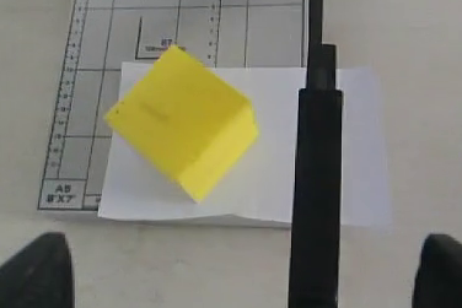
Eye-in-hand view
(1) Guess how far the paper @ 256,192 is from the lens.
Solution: 38.1 centimeters.
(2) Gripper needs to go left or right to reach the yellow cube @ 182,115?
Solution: Left.
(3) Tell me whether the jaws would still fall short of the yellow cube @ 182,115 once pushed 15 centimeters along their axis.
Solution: Yes.
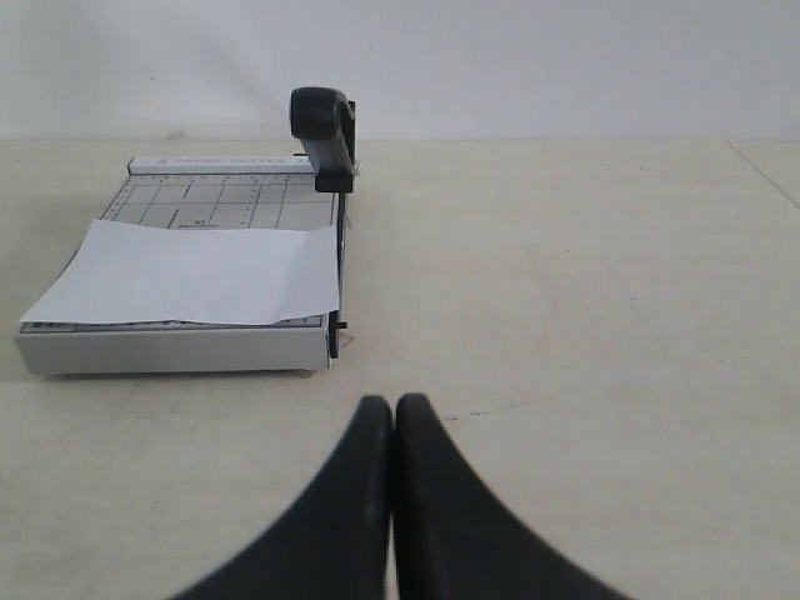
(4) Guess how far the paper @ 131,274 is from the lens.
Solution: 40.4 centimeters.
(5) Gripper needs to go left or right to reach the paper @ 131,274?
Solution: Left.
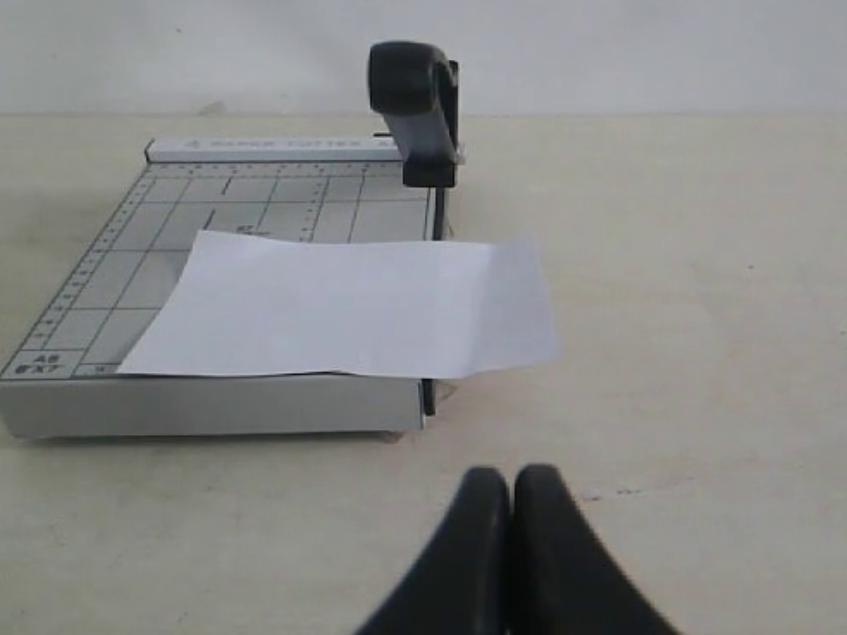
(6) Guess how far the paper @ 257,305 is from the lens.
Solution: 40.0 centimeters.
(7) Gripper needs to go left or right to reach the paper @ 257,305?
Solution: Left.
